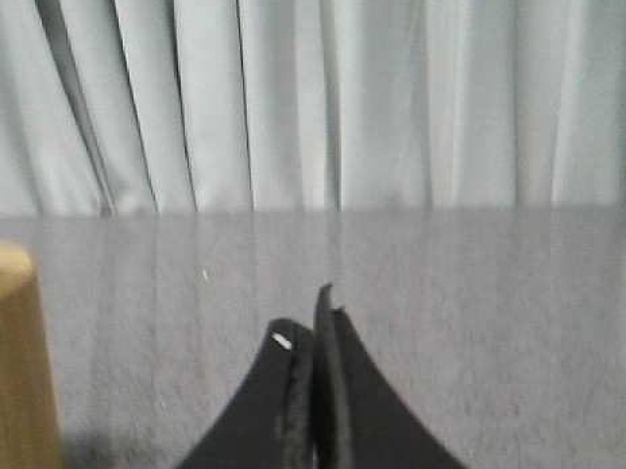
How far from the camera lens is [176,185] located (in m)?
0.812

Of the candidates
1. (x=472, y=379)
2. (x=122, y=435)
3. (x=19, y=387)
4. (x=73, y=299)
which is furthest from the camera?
(x=73, y=299)

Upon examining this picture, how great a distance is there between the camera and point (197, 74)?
76.5 cm

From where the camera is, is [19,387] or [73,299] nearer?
[19,387]

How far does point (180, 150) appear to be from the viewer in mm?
800

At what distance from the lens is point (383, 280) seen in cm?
60.7

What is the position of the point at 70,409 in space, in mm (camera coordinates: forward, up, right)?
(428, -110, -153)

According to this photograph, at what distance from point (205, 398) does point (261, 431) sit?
14.63 inches

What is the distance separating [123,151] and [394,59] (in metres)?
0.341

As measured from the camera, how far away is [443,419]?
408 mm

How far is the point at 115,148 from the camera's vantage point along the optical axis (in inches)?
31.12

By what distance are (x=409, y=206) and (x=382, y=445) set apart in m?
0.757

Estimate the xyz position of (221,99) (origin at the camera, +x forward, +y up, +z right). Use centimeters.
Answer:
(77.2, 16.0, -10.7)

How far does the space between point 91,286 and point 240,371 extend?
0.713ft

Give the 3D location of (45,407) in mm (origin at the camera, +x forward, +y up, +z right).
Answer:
(321, -82, -127)

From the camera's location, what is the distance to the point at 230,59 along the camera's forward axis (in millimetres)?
755

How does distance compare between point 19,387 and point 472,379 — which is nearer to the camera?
point 19,387

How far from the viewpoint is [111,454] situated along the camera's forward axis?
0.386 meters

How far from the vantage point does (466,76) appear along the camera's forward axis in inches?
29.63

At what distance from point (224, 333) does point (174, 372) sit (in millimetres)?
62

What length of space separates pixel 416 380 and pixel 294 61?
0.451 m

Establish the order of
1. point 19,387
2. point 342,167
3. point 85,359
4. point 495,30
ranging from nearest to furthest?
point 19,387, point 85,359, point 495,30, point 342,167

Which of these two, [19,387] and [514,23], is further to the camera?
[514,23]
